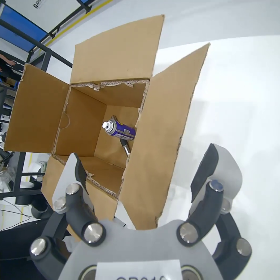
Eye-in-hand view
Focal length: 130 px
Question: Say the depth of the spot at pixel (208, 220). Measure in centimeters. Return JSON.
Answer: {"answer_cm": 5.9}

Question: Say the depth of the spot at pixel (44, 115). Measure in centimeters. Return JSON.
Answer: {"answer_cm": 39.1}

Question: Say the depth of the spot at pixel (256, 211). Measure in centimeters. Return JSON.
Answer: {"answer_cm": 23.3}

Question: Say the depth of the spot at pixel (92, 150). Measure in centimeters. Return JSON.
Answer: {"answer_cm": 51.6}

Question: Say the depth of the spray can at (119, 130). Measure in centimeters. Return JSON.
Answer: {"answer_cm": 36.4}

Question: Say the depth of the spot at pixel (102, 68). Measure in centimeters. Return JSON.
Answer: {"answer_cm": 31.2}

